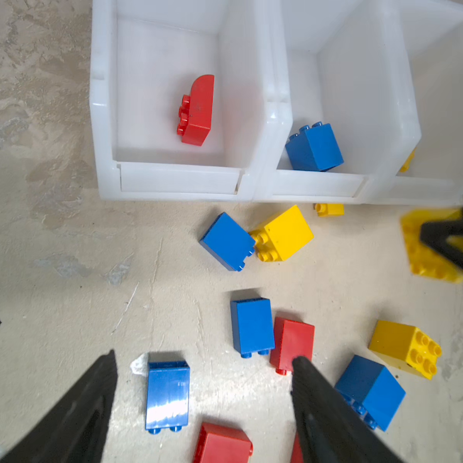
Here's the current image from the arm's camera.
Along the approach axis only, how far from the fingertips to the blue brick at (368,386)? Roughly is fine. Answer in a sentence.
The approach depth from the fingertips to the blue brick at (368,386) is about 8 centimeters.
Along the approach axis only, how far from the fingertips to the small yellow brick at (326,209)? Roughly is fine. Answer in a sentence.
The approach depth from the fingertips to the small yellow brick at (326,209) is about 17 centimeters.
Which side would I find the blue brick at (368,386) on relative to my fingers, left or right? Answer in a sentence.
Relative to the end effector, the blue brick at (368,386) falls on the right.
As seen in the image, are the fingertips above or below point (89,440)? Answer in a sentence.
In the image, the fingertips are above point (89,440).
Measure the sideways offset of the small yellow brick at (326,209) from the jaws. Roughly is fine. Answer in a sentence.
The lateral move that lines the hand up with the small yellow brick at (326,209) is 12 centimeters to the right.
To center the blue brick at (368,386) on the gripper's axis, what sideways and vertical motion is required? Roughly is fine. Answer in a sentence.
In the tool frame, pointing the fingers straight at the blue brick at (368,386) calls for a shift of 14 centimeters to the right and 13 centimeters down.
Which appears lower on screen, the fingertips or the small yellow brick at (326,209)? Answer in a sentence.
The fingertips are lower in the image.
